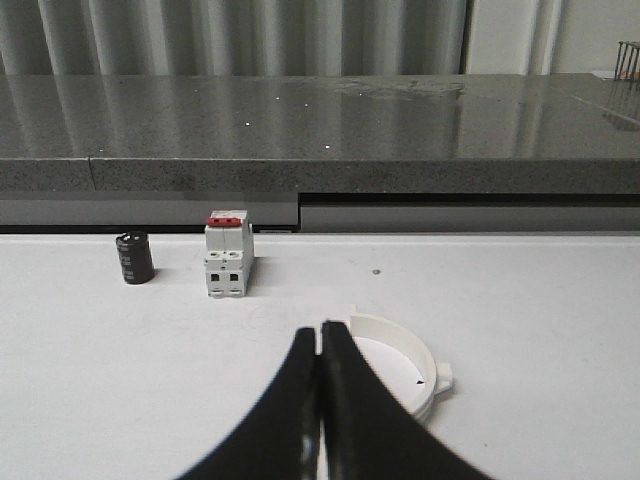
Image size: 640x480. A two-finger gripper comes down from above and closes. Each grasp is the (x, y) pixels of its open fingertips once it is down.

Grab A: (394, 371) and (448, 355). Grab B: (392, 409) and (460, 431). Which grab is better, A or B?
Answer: A

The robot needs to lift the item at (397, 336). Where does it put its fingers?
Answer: [[401, 361], [434, 352]]

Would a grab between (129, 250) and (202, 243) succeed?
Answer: No

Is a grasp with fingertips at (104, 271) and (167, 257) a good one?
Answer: Yes

